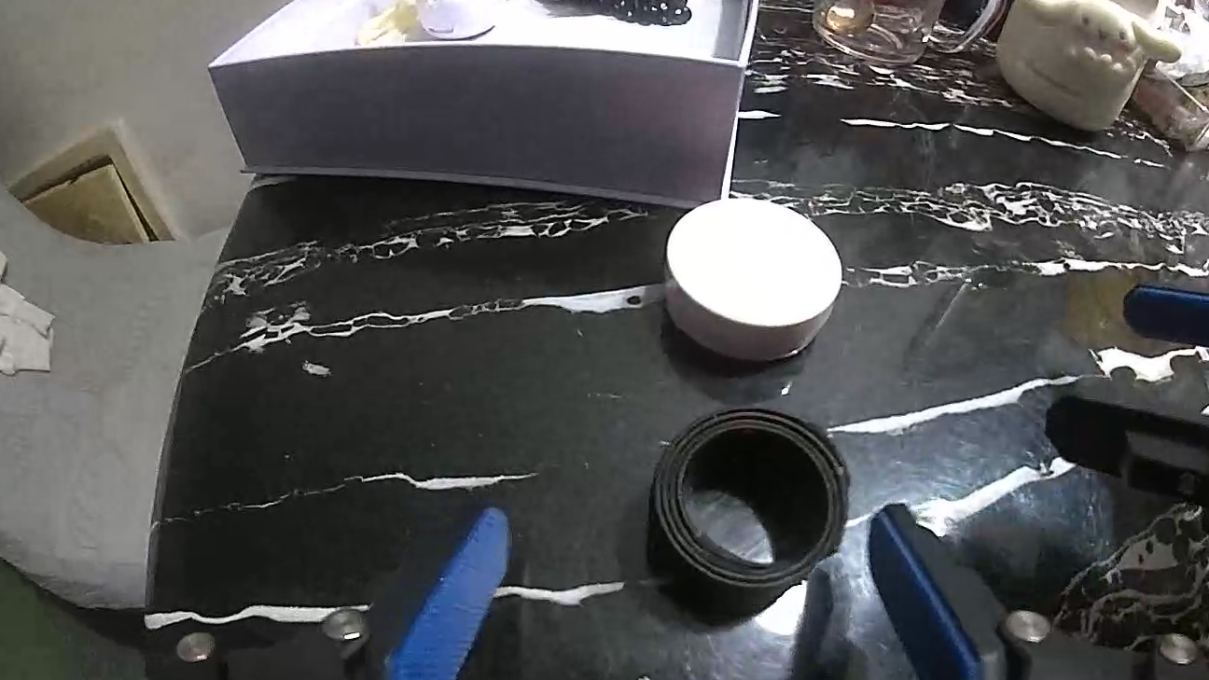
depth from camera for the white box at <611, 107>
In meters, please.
Around 0.172 meters
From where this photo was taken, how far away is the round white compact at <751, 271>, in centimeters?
Around 15.8 centimeters
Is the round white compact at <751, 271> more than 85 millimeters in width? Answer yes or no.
No
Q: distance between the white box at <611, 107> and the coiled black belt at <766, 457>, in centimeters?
Around 11.8 centimeters
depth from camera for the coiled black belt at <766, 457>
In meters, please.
Around 0.136 meters
